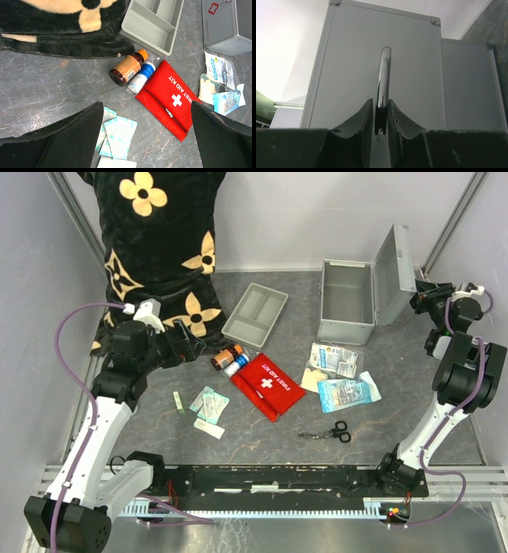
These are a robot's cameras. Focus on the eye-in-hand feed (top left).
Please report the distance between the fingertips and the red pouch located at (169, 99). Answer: approx. 248 mm
